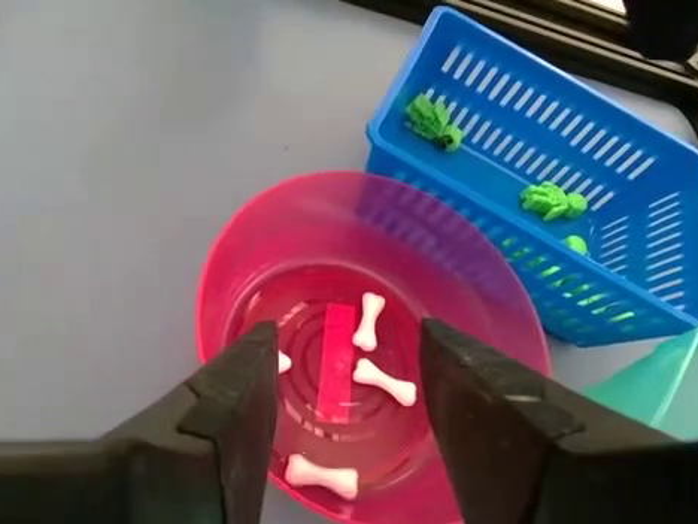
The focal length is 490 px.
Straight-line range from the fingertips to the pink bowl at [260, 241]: 3 in.
